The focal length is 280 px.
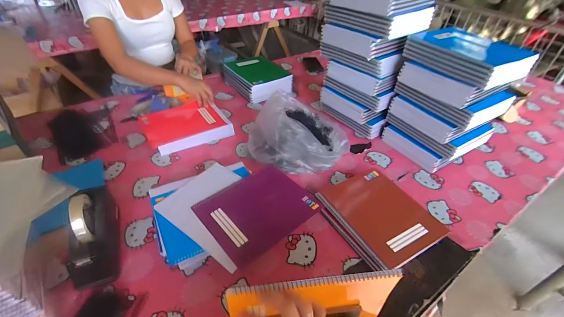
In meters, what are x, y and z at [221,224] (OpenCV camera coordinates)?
(-0.139, 0.151, 0.641)

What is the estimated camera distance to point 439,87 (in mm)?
790

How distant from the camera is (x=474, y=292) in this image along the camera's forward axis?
1.56 meters

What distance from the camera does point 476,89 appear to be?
28.12 inches

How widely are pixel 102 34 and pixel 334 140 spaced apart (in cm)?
88.5

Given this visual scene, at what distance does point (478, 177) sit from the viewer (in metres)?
0.93

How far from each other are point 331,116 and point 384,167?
1.015 ft

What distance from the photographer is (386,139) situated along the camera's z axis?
1026 millimetres

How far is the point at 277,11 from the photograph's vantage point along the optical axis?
2.58 meters

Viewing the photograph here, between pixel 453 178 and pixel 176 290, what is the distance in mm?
842

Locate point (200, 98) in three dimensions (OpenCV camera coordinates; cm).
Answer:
(-30.7, -22.7, 105.7)

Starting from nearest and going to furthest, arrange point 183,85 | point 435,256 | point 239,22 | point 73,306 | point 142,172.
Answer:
point 73,306
point 435,256
point 142,172
point 183,85
point 239,22

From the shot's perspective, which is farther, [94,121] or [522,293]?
[522,293]

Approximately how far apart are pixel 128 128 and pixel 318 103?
739 millimetres

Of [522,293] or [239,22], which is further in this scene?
[239,22]

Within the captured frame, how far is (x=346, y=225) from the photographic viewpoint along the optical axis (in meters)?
0.68

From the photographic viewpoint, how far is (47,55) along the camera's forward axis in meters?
1.79

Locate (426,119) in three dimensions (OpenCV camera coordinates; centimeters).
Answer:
(44.0, -11.8, 85.6)

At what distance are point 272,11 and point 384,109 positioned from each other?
2.02 metres

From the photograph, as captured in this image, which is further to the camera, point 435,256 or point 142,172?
point 142,172

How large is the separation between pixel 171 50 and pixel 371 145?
97.7cm

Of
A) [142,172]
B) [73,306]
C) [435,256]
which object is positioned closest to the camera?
[73,306]

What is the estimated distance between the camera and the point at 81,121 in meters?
1.03
